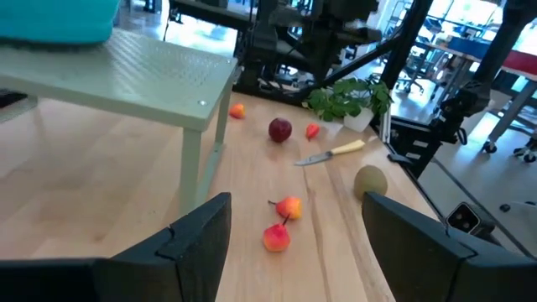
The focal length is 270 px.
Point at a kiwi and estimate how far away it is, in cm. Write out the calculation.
Pixel: (370, 179)
Edge pixels: (354, 184), (385, 178)
Size in pixels = √((385 − 354)² + (184 − 178)²) = 32 px
Physical size ≈ 4.9 cm
Distance from the camera = focal length × physical size ÷ size in pixels = 270 × 4.9 ÷ 32 = 41.3 cm
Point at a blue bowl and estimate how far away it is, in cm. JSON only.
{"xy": [39, 21], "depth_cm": 22.7}
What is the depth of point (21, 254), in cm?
23.8
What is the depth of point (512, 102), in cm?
351.7
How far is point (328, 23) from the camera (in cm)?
40.8
